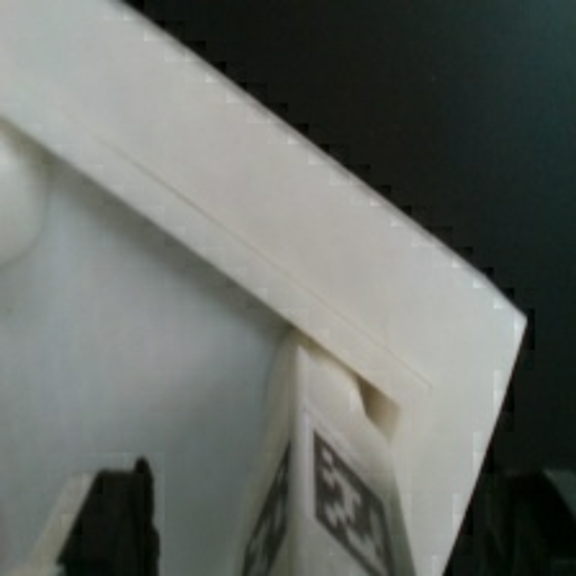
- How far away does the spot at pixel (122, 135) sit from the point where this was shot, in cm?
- The camera is 10.7 cm from the spot at pixel (122, 135).
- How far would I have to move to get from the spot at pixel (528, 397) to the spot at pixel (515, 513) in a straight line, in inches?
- Best guess: 3.3 in.
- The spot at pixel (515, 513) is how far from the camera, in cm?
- It's roughly 7.6 cm from the lens.
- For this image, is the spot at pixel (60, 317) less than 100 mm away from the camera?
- no
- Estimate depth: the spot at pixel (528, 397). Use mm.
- Close to 147 mm.
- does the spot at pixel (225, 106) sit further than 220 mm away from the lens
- no
